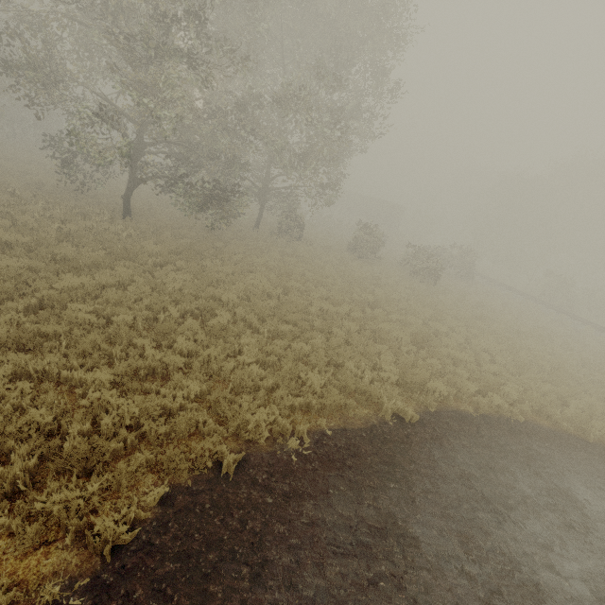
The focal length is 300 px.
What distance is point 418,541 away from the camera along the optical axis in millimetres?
5203

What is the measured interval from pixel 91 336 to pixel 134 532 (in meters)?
4.33

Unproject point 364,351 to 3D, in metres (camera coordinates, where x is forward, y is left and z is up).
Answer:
(10.12, -2.07, -1.63)

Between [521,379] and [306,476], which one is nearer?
[306,476]

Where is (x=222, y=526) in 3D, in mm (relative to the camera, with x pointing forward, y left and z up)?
(4562, 1205, -3372)

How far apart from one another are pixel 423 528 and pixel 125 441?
5.53 meters

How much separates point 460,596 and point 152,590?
14.6 feet

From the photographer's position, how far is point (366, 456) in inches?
259

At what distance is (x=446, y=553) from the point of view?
515 centimetres

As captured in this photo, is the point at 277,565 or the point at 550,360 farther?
the point at 550,360

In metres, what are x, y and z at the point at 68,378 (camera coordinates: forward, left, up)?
(6.08, 4.70, -1.53)

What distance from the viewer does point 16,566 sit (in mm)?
3557

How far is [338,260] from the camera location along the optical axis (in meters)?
22.6

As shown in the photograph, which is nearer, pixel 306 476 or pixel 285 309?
pixel 306 476

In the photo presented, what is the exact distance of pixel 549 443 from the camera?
893 centimetres

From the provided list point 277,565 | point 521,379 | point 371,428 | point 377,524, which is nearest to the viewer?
point 277,565

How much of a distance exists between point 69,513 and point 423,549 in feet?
17.8

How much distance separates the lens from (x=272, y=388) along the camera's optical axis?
7648mm

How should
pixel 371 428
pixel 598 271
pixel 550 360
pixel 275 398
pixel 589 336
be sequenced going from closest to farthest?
pixel 275 398 < pixel 371 428 < pixel 550 360 < pixel 589 336 < pixel 598 271

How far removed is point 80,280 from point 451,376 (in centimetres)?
1175

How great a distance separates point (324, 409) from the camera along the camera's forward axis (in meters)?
7.21

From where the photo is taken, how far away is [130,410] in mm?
5305

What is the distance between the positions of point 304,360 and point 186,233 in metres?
11.7
